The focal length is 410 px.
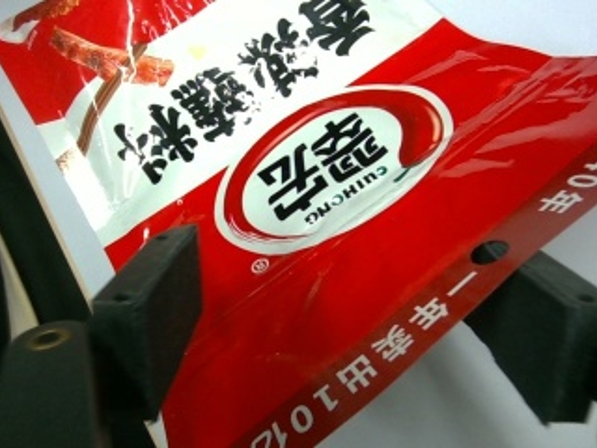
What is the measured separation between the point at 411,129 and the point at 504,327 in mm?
85

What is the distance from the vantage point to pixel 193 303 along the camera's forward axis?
95 mm

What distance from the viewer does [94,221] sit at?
0.481ft

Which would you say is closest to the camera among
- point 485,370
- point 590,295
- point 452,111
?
point 590,295

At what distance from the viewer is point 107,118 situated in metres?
0.152

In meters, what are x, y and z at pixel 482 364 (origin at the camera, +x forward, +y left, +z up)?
(0.125, -0.057, -0.044)

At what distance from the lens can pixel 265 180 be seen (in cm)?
14.5

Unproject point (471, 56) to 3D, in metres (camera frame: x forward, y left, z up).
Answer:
(0.153, -0.065, 0.063)

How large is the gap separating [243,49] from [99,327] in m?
0.126

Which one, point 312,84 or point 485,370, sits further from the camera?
point 312,84

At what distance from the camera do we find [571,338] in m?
0.065

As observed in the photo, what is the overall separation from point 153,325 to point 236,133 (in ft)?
0.313

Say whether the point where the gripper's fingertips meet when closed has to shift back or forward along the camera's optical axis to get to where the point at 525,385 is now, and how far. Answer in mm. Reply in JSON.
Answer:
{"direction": "back", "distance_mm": 36}

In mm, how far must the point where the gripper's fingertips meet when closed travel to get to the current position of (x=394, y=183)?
41

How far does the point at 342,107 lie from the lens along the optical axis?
0.151 metres

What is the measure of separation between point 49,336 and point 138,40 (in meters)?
0.129

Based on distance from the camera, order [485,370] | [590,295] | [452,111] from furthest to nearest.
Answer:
[452,111] → [485,370] → [590,295]

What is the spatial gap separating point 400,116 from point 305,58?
0.044 m

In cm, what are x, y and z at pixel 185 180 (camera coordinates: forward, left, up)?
(14.8, 4.1, 1.6)

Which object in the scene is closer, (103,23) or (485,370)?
(485,370)

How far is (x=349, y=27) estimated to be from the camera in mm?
160

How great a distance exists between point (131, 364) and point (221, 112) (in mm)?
108

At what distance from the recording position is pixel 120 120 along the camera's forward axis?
15.2 cm

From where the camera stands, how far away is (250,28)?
159 millimetres

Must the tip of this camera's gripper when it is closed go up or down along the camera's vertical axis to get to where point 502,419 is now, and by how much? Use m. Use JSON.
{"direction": "down", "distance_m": 0.052}

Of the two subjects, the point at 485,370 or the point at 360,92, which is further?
the point at 360,92

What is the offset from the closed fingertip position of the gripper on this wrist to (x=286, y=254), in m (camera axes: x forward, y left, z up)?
(0.021, 0.012, -0.004)
